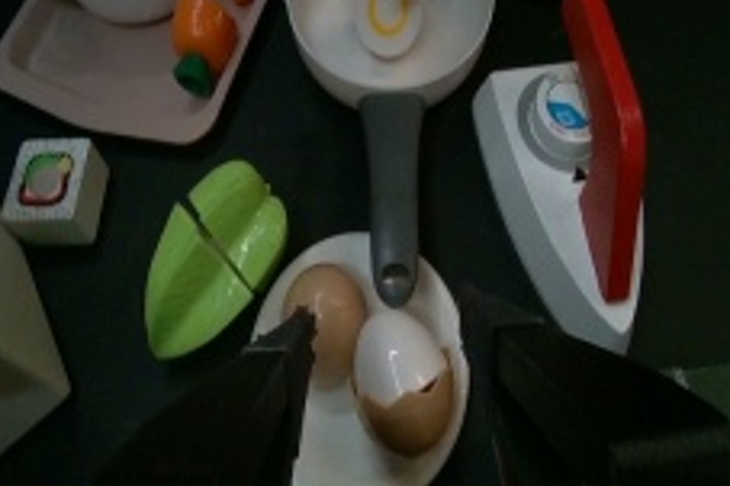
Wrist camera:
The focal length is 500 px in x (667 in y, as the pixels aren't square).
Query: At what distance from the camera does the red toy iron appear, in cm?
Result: About 21.9 cm
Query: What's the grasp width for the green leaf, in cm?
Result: About 5.0 cm
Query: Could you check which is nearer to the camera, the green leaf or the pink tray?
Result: The green leaf
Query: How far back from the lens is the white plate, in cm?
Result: About 21.7 cm
